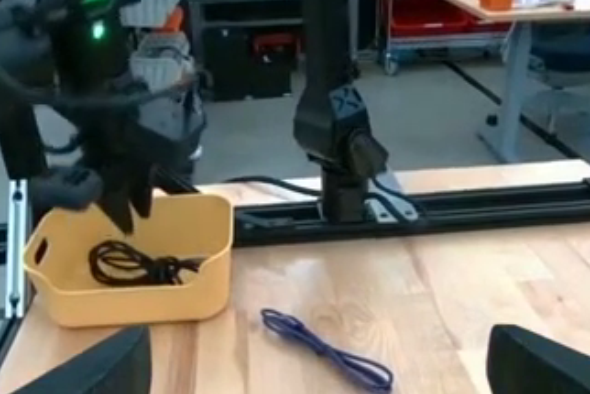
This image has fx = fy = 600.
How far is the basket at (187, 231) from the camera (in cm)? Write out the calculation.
Real span ≈ 19.8 cm
Edge pixels: (27, 269), (229, 254)
Span in the image = sqrt((229 - 27)^2 + (269 - 254)^2) = 203 px
Depth = focal length * real span / span in the image = 600 * 19.8 / 203 = 58.5 cm
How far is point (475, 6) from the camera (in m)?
2.27
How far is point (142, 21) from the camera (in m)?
2.44
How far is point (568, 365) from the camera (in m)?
0.09
